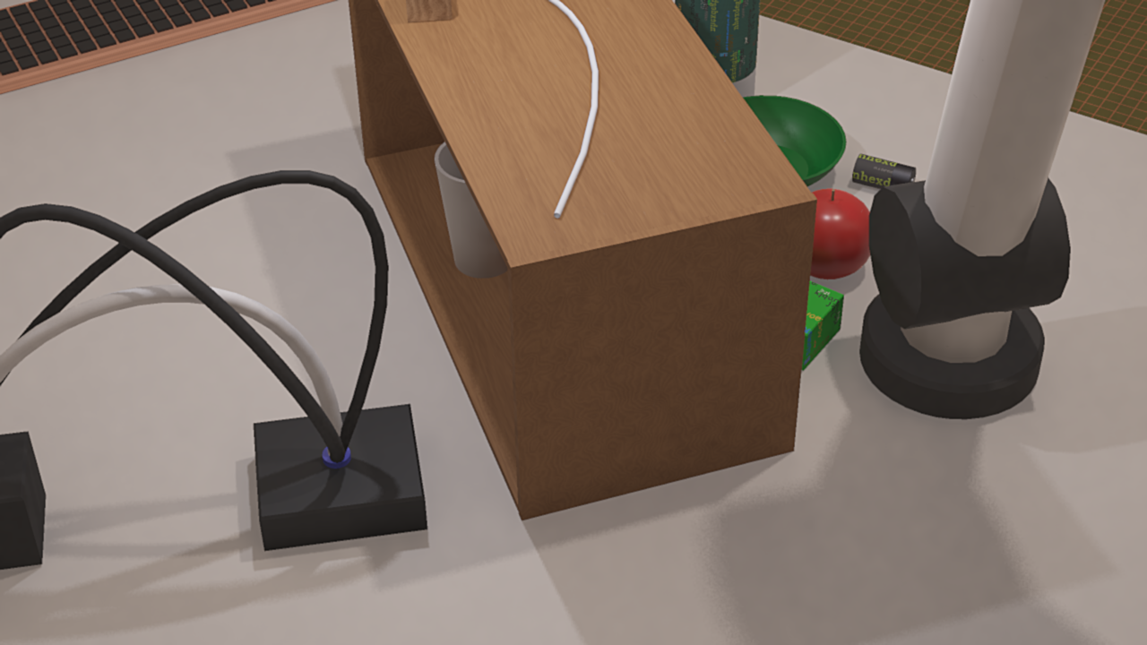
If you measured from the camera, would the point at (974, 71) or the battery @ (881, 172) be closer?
the point at (974, 71)

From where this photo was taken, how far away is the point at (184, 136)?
1.73 m

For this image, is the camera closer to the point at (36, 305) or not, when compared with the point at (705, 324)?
no

